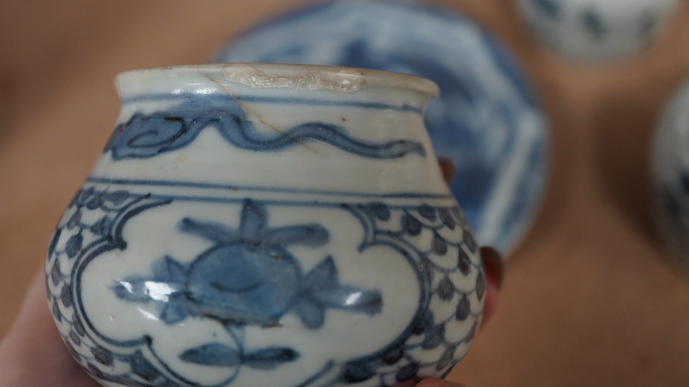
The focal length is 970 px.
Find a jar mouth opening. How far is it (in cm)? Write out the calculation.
Pixel: (283, 76)
Edges: (120, 73), (436, 86)
Span in pixels = sqrt((436 - 120)**2 + (86 - 73)**2) = 316 px
Actual span ~ 7.3 cm
Distance = focal length * actual span / span in pixels = 970 * 7.3 / 316 = 22.4 cm
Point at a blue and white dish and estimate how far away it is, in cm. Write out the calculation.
Pixel: (463, 107)
Edges: (313, 3), (545, 178)
Span in pixels = sqrt((545 - 313)**2 + (178 - 3)**2) = 291 px
Actual span ~ 12.8 cm
Distance = focal length * actual span / span in pixels = 970 * 12.8 / 291 = 42.7 cm
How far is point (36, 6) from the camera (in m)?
0.493
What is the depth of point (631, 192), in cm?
42.4
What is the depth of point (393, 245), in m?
0.220
